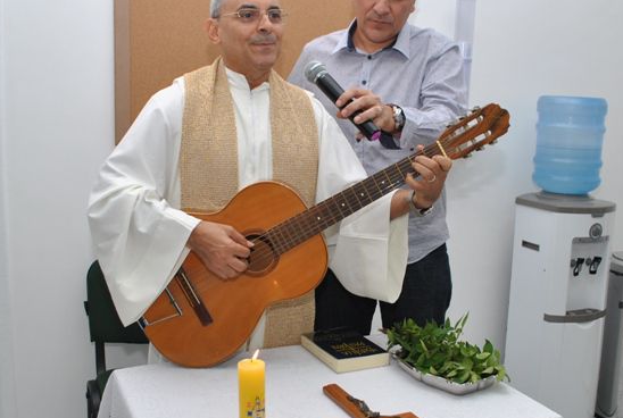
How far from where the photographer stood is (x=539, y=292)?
3.13 metres

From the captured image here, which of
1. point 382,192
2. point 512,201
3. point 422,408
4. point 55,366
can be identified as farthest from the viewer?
point 512,201

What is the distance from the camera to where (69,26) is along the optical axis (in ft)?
8.00

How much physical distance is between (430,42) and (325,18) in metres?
0.73

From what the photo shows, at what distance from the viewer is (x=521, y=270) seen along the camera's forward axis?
322 centimetres

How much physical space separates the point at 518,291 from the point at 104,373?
6.34 ft

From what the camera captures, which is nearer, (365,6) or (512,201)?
(365,6)

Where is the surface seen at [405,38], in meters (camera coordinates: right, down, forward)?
(0.30, -0.55, 2.14)

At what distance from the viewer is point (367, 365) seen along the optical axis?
173cm

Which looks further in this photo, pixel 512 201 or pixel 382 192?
pixel 512 201

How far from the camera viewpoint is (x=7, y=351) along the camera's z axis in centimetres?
257

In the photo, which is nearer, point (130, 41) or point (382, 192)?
point (382, 192)

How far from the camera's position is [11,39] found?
238cm

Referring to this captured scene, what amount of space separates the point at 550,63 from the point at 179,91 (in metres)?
2.23

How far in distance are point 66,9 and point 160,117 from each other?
3.16ft

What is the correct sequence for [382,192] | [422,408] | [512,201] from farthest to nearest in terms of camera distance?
[512,201], [382,192], [422,408]

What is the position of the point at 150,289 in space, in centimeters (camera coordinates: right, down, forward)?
(-40, 20, 169)

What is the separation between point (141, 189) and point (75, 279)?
110 cm

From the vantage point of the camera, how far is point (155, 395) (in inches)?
60.9

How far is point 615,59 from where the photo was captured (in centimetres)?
352

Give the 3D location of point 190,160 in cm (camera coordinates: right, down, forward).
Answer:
(-33, -13, 180)

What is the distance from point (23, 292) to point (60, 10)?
1.06 m

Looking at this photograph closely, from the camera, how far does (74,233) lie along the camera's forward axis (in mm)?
2589
